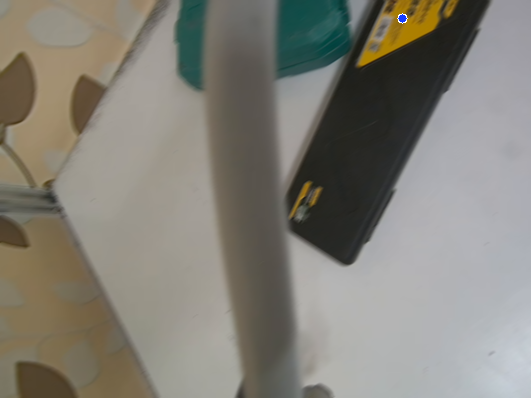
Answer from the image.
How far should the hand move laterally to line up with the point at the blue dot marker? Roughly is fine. 115 mm to the right
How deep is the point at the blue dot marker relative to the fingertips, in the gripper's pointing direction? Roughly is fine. 243 mm
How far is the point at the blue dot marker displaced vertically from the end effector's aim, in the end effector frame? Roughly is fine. 113 mm up
